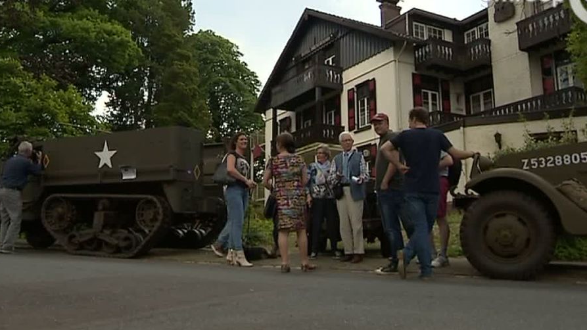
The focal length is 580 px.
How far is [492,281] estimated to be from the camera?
195 inches

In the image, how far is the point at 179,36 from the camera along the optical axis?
38127 mm

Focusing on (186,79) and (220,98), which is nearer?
(186,79)

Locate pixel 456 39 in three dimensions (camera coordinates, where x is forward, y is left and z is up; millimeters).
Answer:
(28332, -7922, 6123)

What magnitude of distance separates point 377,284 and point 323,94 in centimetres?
2567

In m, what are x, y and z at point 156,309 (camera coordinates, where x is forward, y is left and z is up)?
(4.17, 0.98, -1.04)

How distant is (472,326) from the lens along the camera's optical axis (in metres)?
2.51

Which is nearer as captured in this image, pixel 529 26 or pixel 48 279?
pixel 48 279

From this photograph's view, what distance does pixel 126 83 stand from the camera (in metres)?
36.5

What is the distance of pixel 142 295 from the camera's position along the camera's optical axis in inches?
186

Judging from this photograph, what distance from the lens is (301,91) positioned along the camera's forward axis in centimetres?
3046

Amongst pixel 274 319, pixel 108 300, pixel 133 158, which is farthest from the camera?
pixel 133 158

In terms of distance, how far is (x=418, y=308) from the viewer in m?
3.38

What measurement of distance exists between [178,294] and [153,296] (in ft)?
0.65

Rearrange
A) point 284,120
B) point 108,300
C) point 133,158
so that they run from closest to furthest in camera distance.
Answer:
point 108,300 < point 133,158 < point 284,120

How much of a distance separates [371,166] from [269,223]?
2176 mm

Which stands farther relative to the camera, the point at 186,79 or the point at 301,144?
the point at 186,79

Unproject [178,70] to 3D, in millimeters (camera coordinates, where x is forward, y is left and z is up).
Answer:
(36071, 7184, 5891)

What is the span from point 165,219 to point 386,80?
19054mm

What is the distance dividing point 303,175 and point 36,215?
5.66 m

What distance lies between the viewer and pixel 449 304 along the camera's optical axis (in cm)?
292

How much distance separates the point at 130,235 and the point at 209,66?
3873 centimetres

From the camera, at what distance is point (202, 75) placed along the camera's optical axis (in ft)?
150
